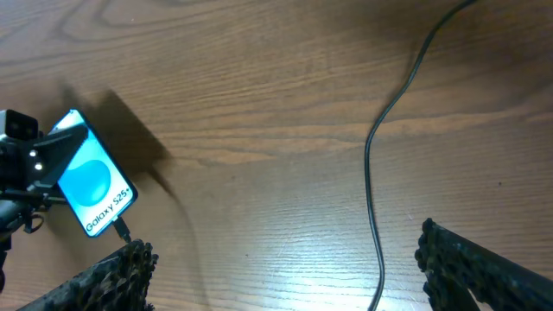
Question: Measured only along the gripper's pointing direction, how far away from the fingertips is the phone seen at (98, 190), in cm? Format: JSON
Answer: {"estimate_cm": 20.1}

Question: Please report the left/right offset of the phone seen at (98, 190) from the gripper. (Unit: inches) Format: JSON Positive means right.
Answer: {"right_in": -8.0}

